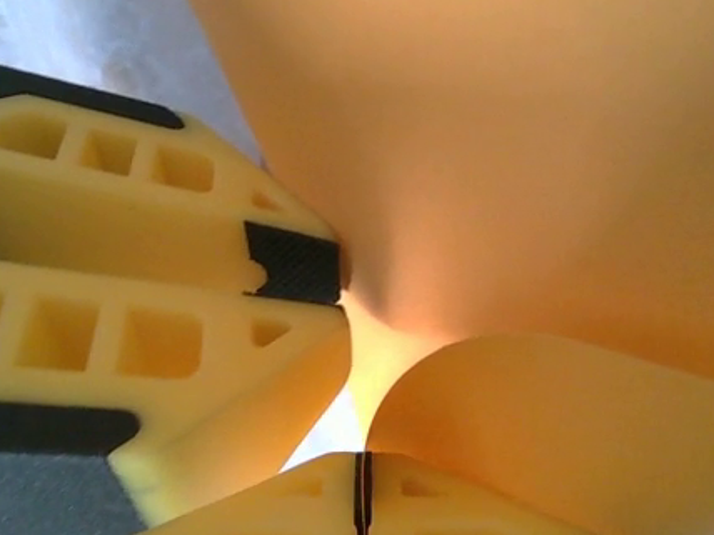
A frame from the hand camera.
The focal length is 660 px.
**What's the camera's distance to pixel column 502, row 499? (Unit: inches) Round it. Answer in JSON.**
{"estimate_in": 3}

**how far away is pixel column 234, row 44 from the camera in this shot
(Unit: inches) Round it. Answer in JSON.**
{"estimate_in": 4}

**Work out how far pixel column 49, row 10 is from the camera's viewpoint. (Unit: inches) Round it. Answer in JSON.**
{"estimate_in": 7}

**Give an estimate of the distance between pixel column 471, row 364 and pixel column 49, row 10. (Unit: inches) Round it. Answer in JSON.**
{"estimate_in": 7}

